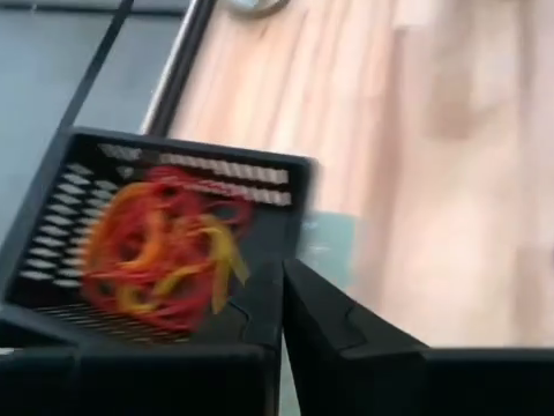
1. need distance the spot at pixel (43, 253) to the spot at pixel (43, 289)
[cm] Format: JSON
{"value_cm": 2.2}
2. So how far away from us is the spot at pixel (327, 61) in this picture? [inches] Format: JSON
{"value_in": 18.4}
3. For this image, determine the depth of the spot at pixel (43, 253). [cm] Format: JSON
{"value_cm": 21.0}
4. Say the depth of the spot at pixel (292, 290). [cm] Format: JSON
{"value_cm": 8.4}
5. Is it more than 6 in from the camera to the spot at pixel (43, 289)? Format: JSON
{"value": true}
